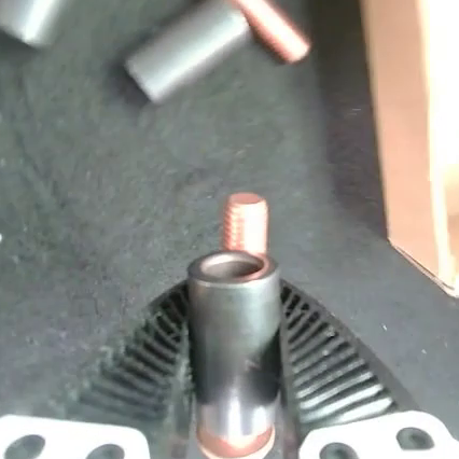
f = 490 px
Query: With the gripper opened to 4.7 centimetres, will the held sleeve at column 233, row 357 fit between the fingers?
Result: yes
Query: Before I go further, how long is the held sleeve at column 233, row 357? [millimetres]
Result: 39 millimetres
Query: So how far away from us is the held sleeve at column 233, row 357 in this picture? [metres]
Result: 0.100 metres
